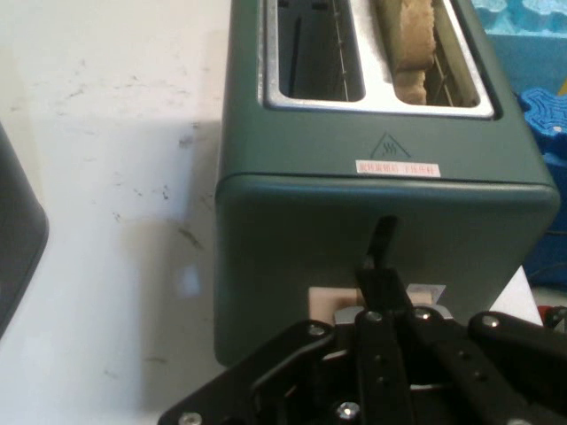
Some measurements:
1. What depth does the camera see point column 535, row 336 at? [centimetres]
13.2 cm
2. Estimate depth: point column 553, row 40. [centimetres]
100.5 cm
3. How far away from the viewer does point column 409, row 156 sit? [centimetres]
19.4 cm
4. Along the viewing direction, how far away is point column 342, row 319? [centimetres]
14.7 cm
